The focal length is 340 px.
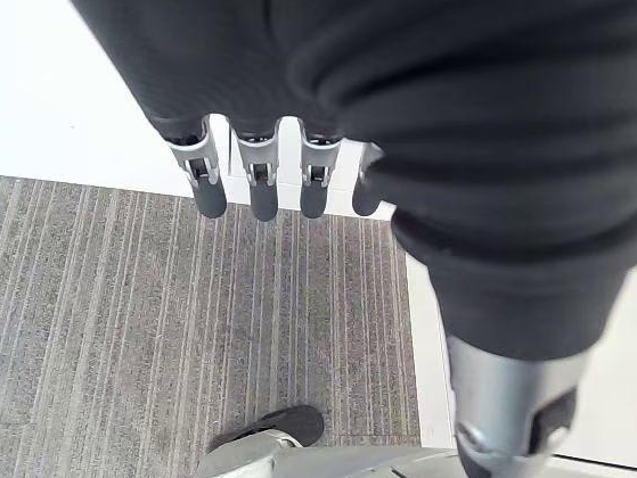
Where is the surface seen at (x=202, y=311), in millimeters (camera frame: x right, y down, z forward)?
(-199, 124, 588)

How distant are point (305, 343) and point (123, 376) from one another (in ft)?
0.954

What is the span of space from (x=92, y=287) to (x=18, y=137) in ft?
0.805

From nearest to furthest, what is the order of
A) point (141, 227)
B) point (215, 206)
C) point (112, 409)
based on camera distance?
point (215, 206)
point (112, 409)
point (141, 227)

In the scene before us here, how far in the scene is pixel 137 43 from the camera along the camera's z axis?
7.1 centimetres

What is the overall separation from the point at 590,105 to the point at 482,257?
2.9 centimetres

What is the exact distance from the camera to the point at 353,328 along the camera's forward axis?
25.06 inches

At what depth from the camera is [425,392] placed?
613 mm

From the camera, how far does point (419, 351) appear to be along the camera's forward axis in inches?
25.16

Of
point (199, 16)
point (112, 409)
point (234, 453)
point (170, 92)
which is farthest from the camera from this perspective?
point (112, 409)

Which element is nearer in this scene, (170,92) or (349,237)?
(170,92)

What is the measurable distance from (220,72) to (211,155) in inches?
2.68

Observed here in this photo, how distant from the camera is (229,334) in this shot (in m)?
0.584

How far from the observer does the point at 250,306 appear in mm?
609

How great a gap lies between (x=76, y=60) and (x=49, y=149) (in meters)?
0.234

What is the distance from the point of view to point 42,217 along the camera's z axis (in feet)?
1.921

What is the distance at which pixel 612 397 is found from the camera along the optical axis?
310mm

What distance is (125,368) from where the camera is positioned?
530 millimetres

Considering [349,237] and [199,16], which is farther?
[349,237]

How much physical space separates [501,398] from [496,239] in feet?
0.143

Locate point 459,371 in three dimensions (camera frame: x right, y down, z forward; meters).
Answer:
(0.035, 0.033, 0.085)

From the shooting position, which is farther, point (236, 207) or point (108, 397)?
point (236, 207)

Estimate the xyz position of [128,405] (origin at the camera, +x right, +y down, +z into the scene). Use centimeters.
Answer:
(-28.6, 25.1, 51.3)
